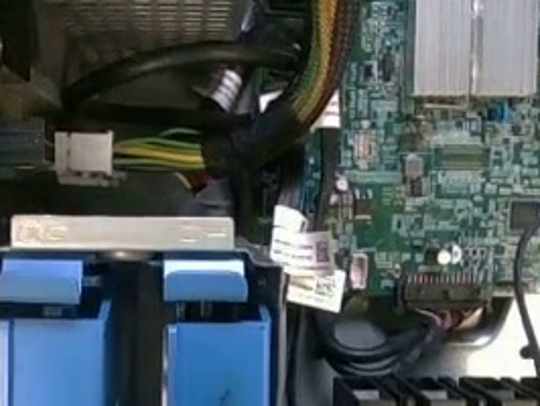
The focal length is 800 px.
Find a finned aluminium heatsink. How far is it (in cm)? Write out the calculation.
Position in the image: (476, 23)
Opposite edges: (413, 34), (536, 34)
Apparent size = 536 - 413 = 123 px
Real size ≈ 4.3 cm
Distance = focal length * real size / apparent size = 800 * 4.3 / 123 = 28.0 cm
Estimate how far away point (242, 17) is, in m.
0.207
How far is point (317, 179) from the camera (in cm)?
24.6
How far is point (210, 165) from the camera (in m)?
0.229
